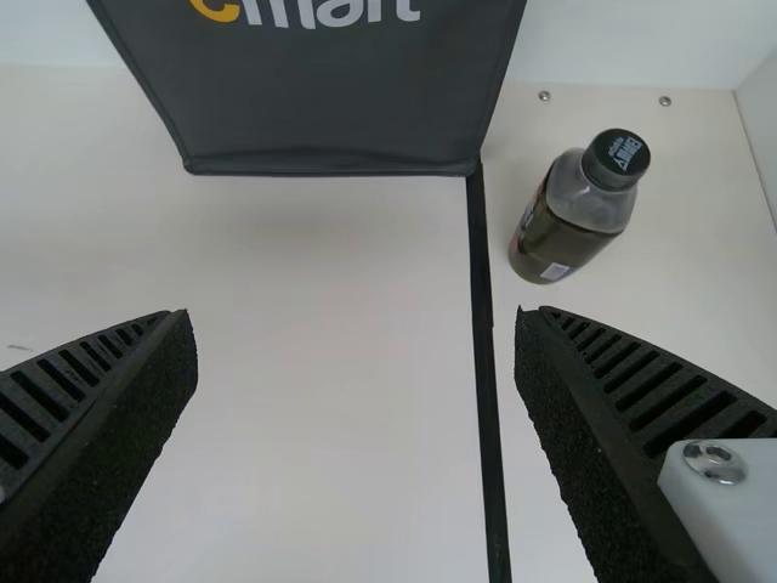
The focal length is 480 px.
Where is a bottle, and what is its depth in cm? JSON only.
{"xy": [580, 209], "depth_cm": 33.5}
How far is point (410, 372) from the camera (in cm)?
41.8
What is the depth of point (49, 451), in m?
0.069
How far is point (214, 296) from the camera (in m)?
0.436
